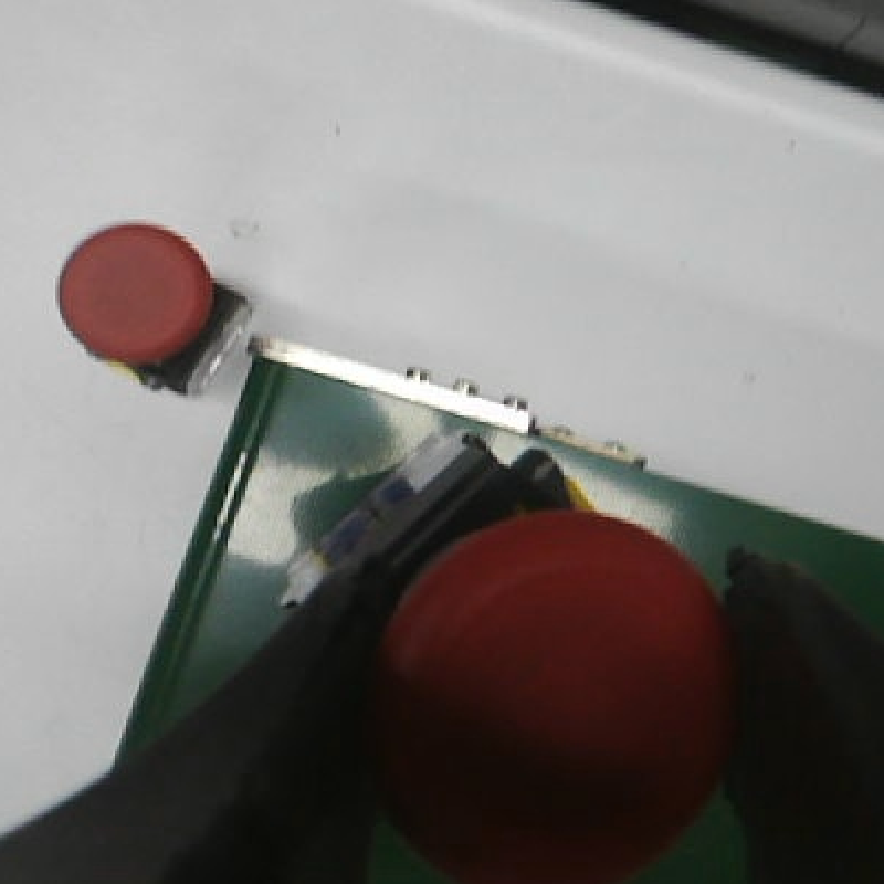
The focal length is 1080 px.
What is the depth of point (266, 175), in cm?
36.5
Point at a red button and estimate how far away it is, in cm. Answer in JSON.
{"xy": [138, 288], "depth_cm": 28.3}
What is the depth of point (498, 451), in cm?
29.2
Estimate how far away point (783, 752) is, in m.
0.10
